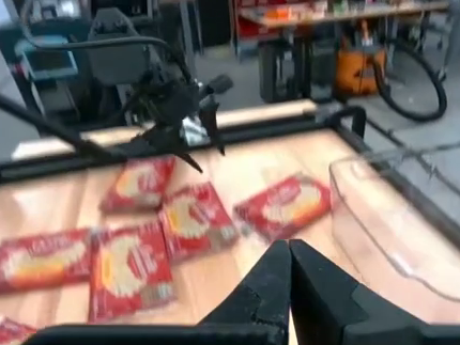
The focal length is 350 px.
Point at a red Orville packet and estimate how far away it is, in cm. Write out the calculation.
Position in the image: (133, 286)
Edges: (91, 278), (168, 263)
Apparent span = √((168 − 91)² + (278 − 263)²) = 78 px
Actual span ≈ 9.8 cm
Depth = focal length × actual span / apparent span = 350 × 9.8 / 78 = 44.0 cm
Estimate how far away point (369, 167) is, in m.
0.652
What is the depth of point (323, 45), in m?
2.954
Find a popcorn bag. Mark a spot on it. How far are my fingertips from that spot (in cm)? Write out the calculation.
Where the fingertips would meet: at (285, 253), depth ≈ 10.9 cm
Popcorn bag: at (199, 229), depth ≈ 51.8 cm
Ahead = object depth − fingertip depth = 51.8 − 10.9 = 40.9 cm
Right of the fingertips ≈ -8.9 cm
Down from the fingertips ≈ 3.3 cm
Distance = √(ahead² + right² + down²) = √(40.9² + (-8.9)² + 3.3²) = 42.0 cm
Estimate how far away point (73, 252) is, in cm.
48.9
